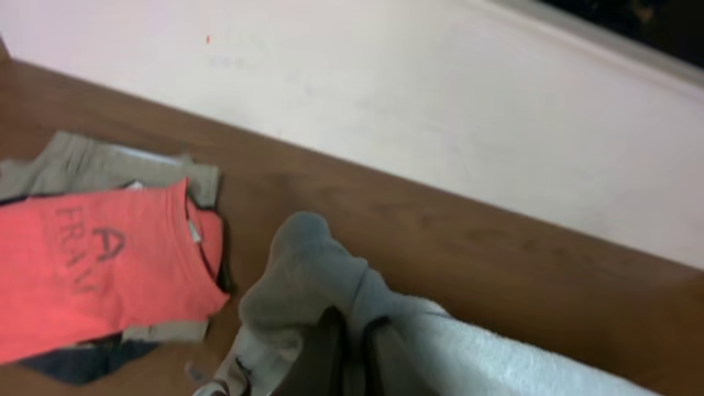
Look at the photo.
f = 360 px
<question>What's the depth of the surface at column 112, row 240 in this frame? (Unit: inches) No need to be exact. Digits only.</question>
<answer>15</answer>
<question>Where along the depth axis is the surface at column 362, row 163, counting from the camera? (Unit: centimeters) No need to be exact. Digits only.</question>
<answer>74</answer>
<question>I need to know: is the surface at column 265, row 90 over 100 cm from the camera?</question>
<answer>No</answer>
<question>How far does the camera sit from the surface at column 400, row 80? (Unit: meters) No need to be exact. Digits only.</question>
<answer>0.59</answer>
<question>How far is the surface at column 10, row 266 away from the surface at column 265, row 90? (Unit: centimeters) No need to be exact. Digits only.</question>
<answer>43</answer>
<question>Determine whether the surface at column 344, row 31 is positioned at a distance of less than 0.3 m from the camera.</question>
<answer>No</answer>
